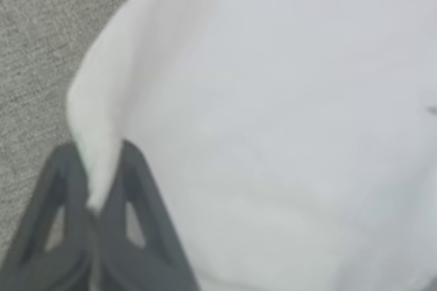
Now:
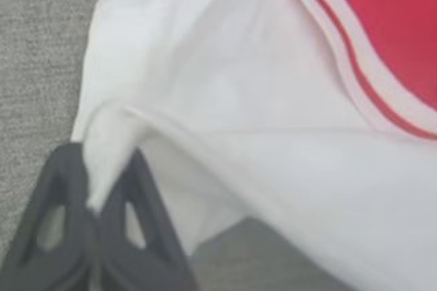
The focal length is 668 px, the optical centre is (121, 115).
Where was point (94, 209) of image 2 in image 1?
on the gripper
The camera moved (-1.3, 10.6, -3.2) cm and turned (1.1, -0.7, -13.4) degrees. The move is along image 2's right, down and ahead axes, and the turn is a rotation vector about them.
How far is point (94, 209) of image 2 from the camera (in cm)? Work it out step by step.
In image 1: it moves with the camera, so can't triangulate
Depth: about 8.6 cm
